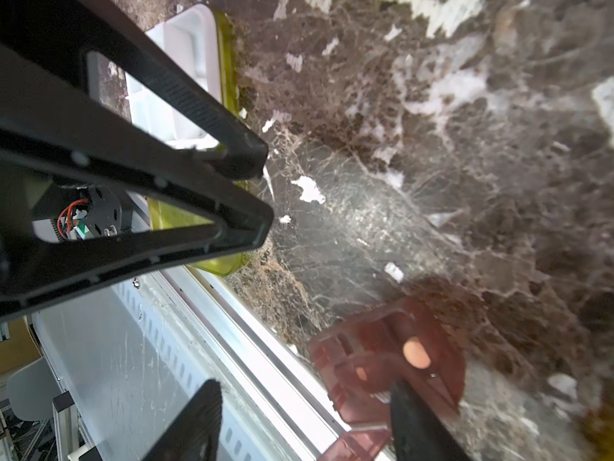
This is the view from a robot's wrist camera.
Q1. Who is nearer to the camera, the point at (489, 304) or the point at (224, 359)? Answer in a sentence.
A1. The point at (489, 304) is in front.

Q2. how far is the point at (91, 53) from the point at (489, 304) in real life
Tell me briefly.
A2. approx 6.0 inches

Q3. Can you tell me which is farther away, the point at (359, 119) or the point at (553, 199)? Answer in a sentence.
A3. The point at (359, 119), it's more distant.

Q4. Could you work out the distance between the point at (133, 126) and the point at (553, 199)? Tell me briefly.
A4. About 4.7 inches, straight-line.

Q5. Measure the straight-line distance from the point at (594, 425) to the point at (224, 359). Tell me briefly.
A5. About 8.0 inches, straight-line.

